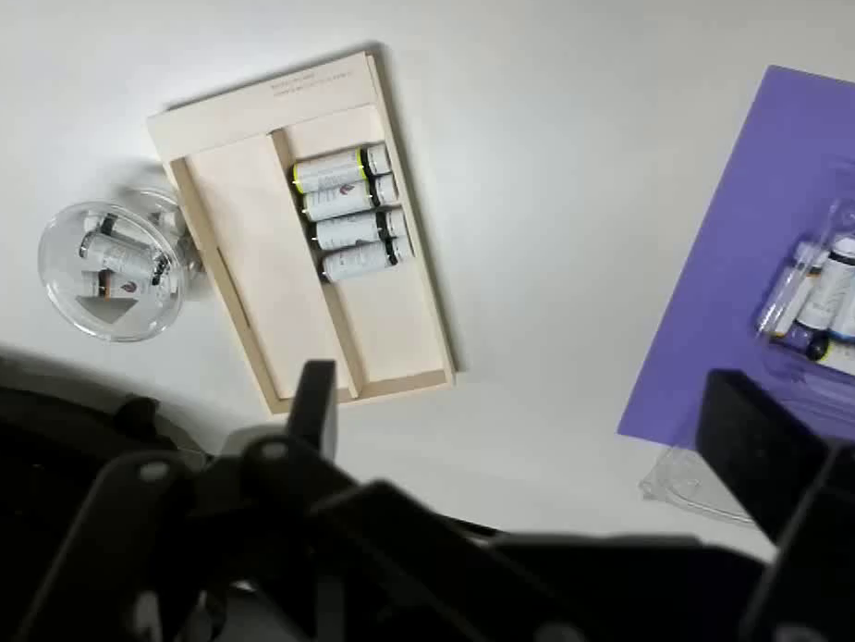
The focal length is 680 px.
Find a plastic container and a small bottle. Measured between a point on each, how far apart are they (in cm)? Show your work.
Plastic container: pixel (118, 242), depth ~ 55.1 cm
Small bottle: pixel (841, 356), depth ~ 55.5 cm
Offset across the image ~ 59.6 cm
Depth offset = 55.5 - 55.1 = 0.4 cm
Straight-line distance = sqrt(offset across the image**2 + depth offset**2) = sqrt(59.6**2 + 0.4**2) = 59.6 cm
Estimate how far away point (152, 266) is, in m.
0.552
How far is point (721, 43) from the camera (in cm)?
48.8
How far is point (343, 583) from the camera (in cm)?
9.7
